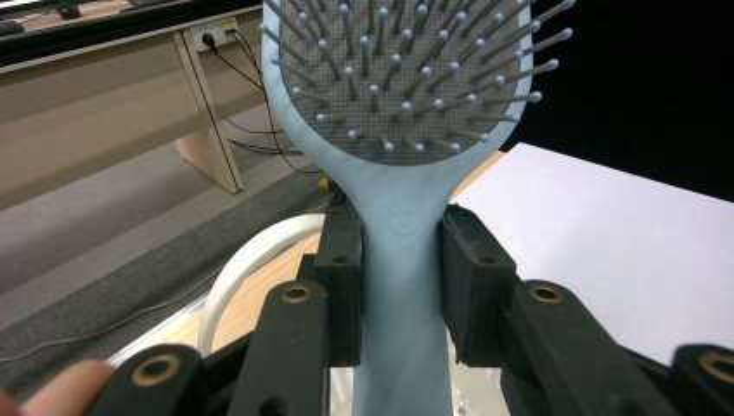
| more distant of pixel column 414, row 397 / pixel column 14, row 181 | Pixel column 14, row 181 |
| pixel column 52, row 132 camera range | 115.1 cm |
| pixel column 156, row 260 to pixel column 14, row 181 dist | 47.8 cm |
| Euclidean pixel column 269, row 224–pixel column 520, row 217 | 126.7 cm |
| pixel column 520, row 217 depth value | 36.9 cm |
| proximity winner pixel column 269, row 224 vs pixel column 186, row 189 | Pixel column 269, row 224 |
